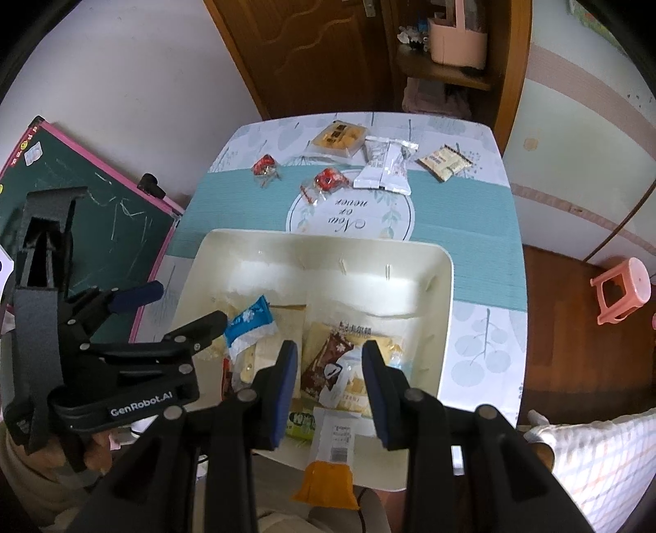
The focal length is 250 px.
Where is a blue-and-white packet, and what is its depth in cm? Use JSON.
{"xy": [248, 323], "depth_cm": 27.3}
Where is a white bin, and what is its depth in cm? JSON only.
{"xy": [444, 287], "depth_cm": 23.9}
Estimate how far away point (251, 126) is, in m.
0.579
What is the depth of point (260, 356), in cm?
27.6
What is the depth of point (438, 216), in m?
0.350
